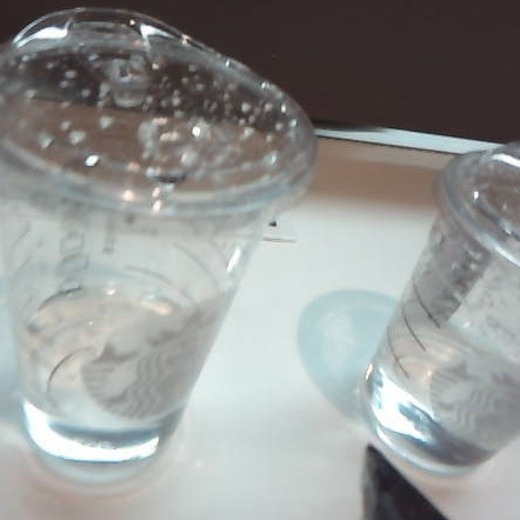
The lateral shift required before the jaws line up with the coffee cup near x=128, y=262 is 0.4 inches to the left.
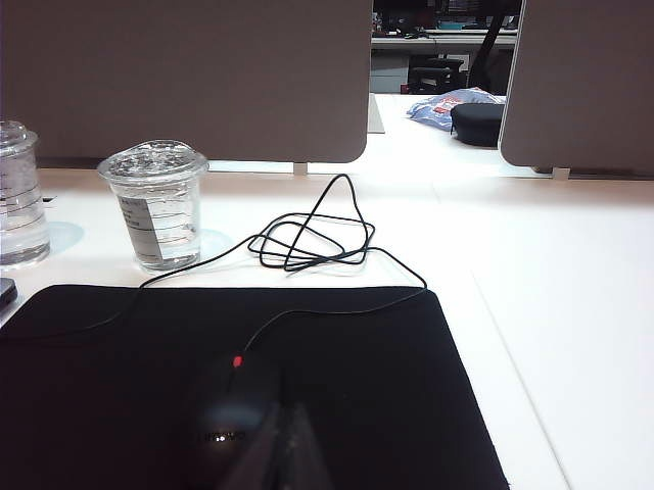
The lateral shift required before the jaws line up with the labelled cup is 6.2 inches to the left.
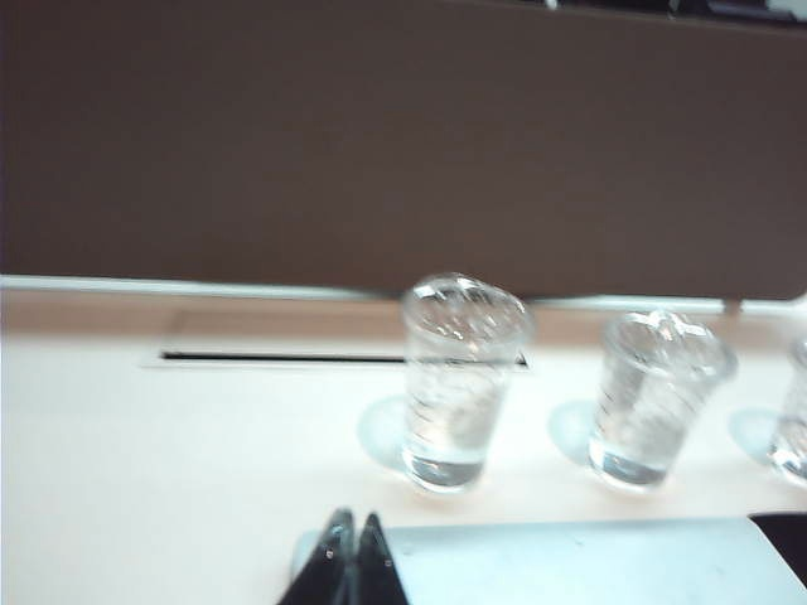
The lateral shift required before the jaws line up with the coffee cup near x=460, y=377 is 1.5 inches to the right.
